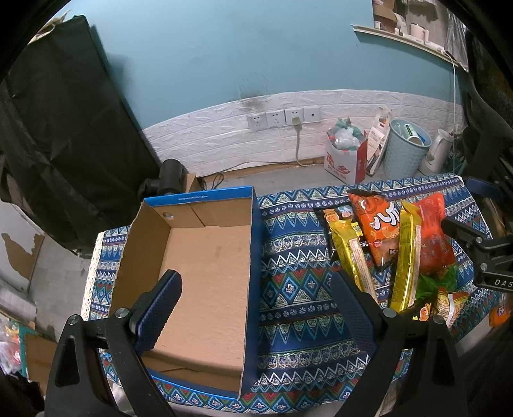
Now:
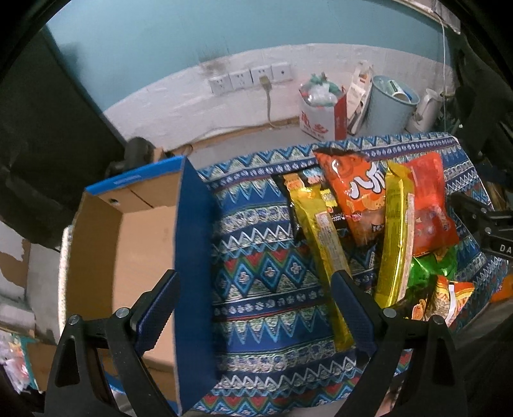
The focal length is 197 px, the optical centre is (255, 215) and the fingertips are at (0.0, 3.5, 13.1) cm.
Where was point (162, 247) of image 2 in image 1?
[213, 261]
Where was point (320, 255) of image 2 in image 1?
[352, 272]
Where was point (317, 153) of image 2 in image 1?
[350, 194]
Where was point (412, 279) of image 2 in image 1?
[419, 292]
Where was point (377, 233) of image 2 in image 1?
[392, 255]
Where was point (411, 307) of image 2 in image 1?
[418, 310]
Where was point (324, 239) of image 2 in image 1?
[355, 258]
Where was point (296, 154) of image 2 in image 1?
[331, 193]
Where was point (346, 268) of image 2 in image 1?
[369, 283]
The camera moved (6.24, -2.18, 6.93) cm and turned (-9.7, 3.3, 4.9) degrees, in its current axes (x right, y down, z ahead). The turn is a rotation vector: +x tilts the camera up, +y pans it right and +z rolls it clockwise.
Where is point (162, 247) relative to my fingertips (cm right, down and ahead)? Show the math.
Same point in image 1: (213, 261)
Lens distortion: too large to triangulate
Depth by eye ~ 31.1 cm
Right of the camera ~ -16.0 cm
Down from the camera ~ 5.5 cm
Offset = (right, down, depth) - fingertips = (-16.0, 5.5, 31.1) - (0.0, 3.5, 13.1) = (-16.0, 2.0, 18.0) cm
Would the fingertips close on that exact spot? no
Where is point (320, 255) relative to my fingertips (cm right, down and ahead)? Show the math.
Same point in image 1: (352, 272)
Lens distortion: too large to triangulate
Depth by eye ~ 22.2 cm
Right of the camera ~ 7.8 cm
Down from the camera ~ 4.7 cm
Offset = (right, down, depth) - fingertips = (7.8, 4.7, 22.2) - (0.0, 3.5, 13.1) = (7.8, 1.2, 9.1) cm
Would the fingertips close on that exact spot? no
